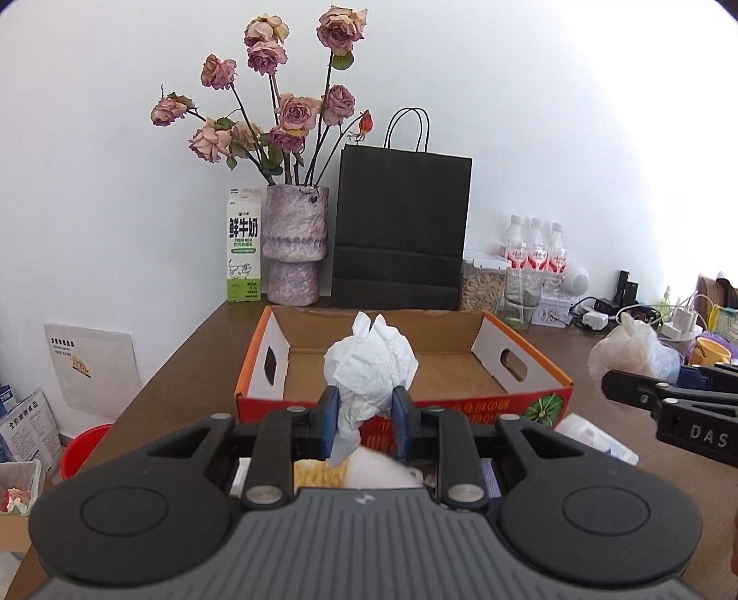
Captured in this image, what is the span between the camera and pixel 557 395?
1.013 feet

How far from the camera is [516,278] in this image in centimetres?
68.9

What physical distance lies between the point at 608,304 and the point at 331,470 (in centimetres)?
90.0

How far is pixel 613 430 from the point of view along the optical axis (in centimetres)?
33.9

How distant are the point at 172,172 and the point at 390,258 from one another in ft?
1.86

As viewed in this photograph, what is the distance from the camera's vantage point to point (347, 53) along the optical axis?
42.7 centimetres

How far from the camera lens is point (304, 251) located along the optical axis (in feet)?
2.15

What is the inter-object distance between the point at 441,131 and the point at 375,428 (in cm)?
67.1

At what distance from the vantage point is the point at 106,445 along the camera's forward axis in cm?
25.6

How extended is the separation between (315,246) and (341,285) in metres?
0.09

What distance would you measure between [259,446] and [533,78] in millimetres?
953

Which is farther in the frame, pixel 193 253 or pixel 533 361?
pixel 193 253

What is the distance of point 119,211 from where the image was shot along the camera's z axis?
71.1cm

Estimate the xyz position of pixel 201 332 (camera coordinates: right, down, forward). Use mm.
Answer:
(-279, 40, 539)

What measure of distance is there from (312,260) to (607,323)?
2.447 ft

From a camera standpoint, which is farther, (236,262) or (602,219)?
(602,219)

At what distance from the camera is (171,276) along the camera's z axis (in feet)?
2.55

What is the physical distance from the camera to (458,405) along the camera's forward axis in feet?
0.95

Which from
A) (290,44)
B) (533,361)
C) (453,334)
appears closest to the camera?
(533,361)

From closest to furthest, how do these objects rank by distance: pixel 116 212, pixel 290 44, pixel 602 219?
pixel 290 44 < pixel 116 212 < pixel 602 219

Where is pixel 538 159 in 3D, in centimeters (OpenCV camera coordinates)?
(42.7, -37.1, 72.0)

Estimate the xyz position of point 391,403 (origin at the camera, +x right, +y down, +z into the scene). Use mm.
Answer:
(11, 41, 146)

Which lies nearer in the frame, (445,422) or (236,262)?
(445,422)
